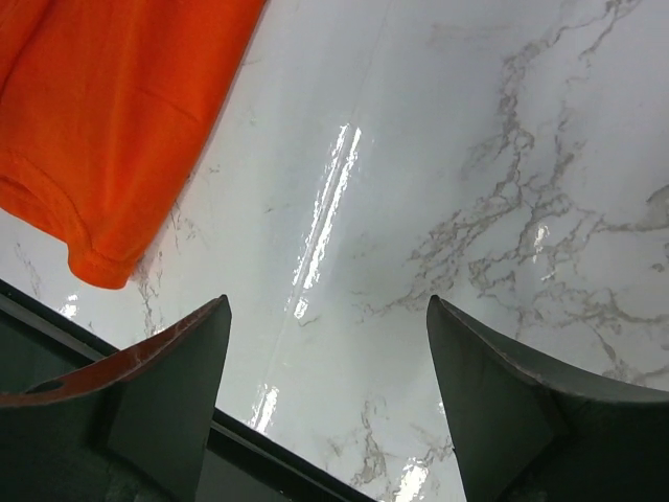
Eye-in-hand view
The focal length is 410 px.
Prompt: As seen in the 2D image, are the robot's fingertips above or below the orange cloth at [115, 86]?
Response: Below

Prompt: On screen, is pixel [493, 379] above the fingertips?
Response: No

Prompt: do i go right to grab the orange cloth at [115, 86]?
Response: No

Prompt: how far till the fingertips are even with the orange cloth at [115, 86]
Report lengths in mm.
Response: 130 mm

